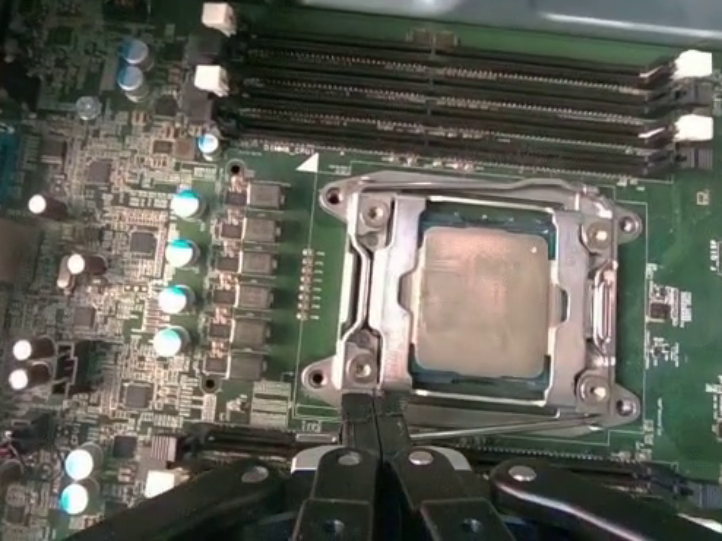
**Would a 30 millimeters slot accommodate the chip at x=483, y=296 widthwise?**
no

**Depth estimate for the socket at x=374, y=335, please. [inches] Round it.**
~7 inches

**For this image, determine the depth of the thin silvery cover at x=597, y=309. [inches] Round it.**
~7 inches

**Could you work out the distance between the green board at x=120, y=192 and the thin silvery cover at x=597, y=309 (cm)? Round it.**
~15 centimeters

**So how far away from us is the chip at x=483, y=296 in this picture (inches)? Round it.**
~7 inches

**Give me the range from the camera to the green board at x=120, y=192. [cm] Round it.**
~18 centimeters

